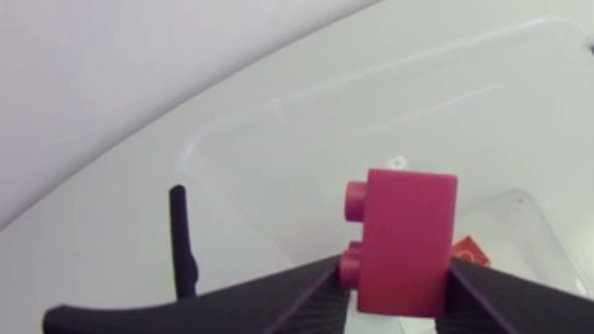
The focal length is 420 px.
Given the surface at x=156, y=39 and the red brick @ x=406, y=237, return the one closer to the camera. The red brick @ x=406, y=237
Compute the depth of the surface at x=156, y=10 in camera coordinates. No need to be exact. 47 cm
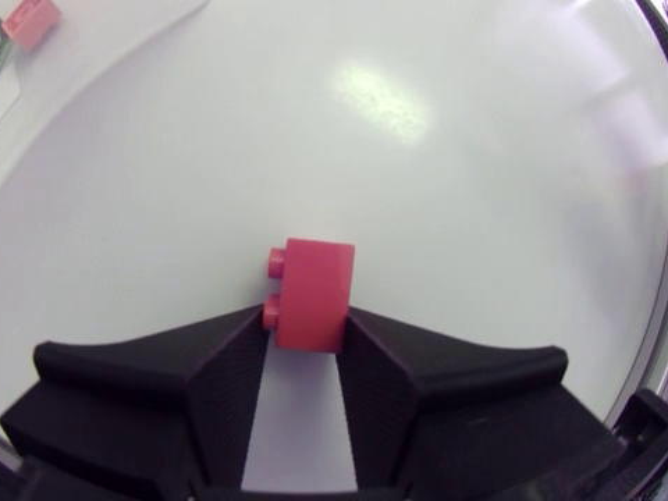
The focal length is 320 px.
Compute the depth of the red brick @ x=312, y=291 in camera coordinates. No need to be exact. 10 cm
